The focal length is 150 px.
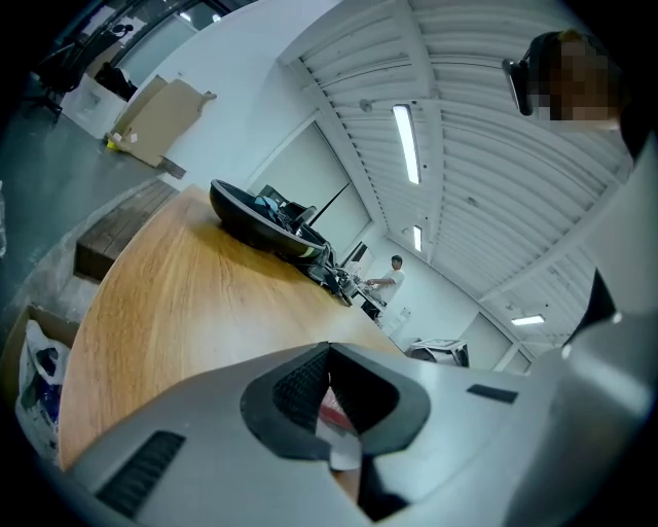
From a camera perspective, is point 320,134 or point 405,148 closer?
point 405,148

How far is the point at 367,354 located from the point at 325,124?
12.192 ft

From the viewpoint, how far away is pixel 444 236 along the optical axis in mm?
3014

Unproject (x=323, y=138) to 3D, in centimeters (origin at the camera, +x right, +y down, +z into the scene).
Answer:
(-9.7, -269.6, 275.7)

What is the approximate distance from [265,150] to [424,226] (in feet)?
12.466

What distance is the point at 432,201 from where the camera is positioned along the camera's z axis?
235.1 cm

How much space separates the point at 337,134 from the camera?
8.637 ft

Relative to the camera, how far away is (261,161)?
2.281 m

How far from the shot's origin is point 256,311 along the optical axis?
233 millimetres

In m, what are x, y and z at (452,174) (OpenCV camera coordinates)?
(1.832, -1.335, 1.719)

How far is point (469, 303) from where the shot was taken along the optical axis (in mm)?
3267

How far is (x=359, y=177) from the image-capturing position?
11.877 ft

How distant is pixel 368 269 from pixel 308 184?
117.23 inches

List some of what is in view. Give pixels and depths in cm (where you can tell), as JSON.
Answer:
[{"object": "person", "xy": [393, 274]}, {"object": "large black dish", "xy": [262, 221], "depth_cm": 34.7}]

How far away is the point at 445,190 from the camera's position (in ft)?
6.813

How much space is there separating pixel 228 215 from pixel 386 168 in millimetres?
3514

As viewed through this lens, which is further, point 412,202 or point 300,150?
point 412,202

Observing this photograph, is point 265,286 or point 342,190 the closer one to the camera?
point 265,286
